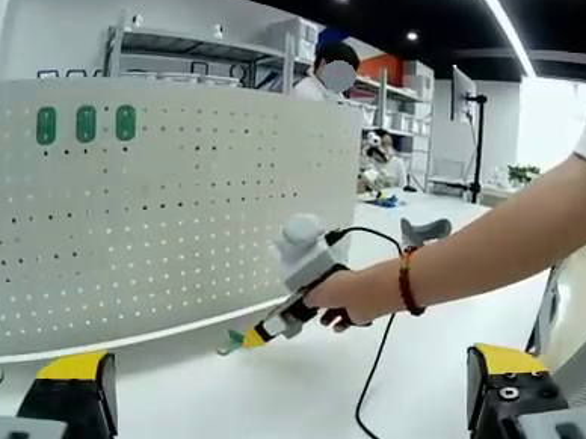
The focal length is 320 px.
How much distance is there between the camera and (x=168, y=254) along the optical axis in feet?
1.40

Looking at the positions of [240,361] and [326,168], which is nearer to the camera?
[240,361]

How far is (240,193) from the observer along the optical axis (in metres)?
0.48

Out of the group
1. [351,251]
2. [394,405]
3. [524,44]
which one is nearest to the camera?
[394,405]

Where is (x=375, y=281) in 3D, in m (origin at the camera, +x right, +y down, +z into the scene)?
(0.085, 0.064, 0.319)

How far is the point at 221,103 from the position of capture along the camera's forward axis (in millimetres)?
420

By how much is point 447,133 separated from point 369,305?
551.2 centimetres

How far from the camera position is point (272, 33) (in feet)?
9.45

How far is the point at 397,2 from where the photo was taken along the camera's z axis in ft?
10.33

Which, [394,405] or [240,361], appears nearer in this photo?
[394,405]

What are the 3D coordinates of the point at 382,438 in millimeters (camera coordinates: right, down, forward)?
(101, 245, 285)

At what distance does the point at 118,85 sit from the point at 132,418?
15.56 inches

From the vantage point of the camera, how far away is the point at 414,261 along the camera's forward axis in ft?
0.95

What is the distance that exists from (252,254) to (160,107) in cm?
27.4

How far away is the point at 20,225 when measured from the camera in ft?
0.92

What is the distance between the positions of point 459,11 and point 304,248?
4411mm

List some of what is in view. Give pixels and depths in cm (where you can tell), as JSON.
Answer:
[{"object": "black cable", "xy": [363, 402]}, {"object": "mounting plate", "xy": [150, 211], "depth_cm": 39.5}]

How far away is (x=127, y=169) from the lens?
36.1 cm
